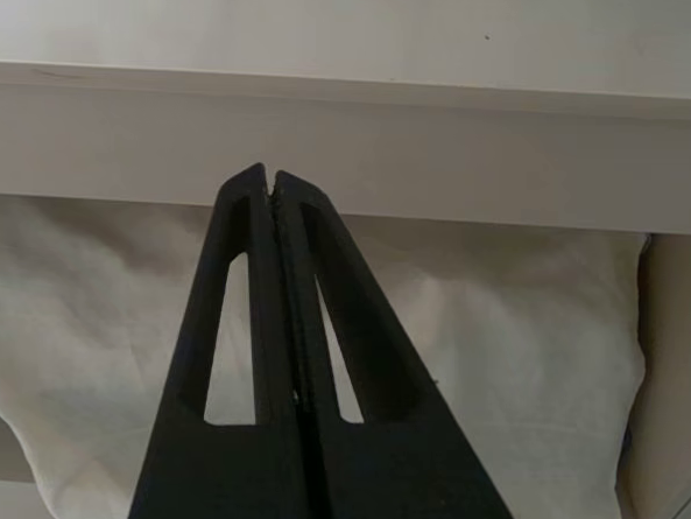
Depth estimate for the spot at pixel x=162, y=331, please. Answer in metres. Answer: 0.719 metres
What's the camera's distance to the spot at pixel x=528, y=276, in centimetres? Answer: 75.2 centimetres
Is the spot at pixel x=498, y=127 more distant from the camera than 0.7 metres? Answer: No
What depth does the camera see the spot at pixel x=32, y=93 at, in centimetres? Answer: 41.6 centimetres
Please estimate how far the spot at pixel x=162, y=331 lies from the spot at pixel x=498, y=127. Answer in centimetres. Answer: 40.0 centimetres
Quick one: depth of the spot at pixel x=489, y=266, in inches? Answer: 29.1 inches
